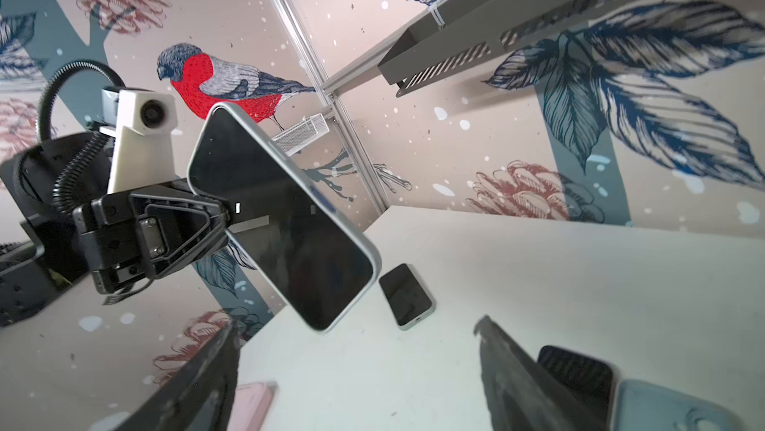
[INFO] range to the phone located at column 281, row 223 from gripper tips (mm): 111
